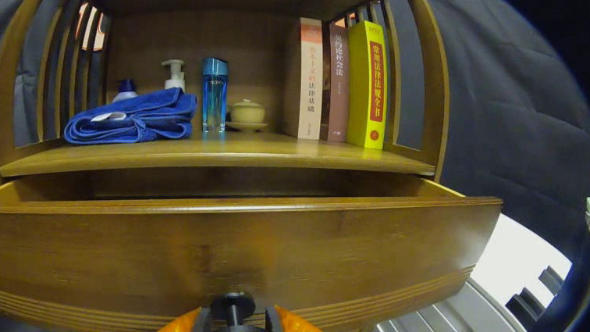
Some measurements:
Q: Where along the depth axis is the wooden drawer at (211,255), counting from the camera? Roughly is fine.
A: 12 centimeters
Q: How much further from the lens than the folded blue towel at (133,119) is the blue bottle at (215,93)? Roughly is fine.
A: 22 centimeters
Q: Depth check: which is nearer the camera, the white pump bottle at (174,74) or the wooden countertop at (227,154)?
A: the wooden countertop
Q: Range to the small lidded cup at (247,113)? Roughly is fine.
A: 49 centimeters
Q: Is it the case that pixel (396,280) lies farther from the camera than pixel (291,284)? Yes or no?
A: yes
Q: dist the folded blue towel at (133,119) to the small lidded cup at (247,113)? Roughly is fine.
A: 25 centimeters
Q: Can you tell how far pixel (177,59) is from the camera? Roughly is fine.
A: 49 centimeters
